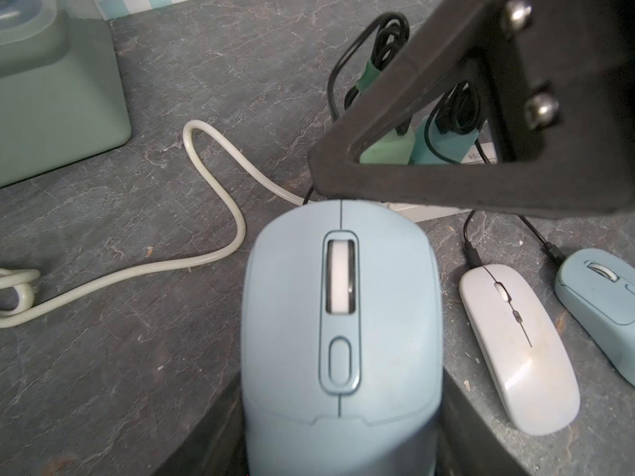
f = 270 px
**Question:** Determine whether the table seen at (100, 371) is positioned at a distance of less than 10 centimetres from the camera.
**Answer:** no

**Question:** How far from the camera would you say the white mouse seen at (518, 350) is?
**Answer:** 17.4 centimetres

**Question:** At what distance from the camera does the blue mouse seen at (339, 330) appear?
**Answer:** 6.7 centimetres

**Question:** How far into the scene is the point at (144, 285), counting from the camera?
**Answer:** 22.8 centimetres

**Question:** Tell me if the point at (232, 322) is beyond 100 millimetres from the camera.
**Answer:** yes

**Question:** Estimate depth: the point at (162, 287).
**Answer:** 22.7 centimetres

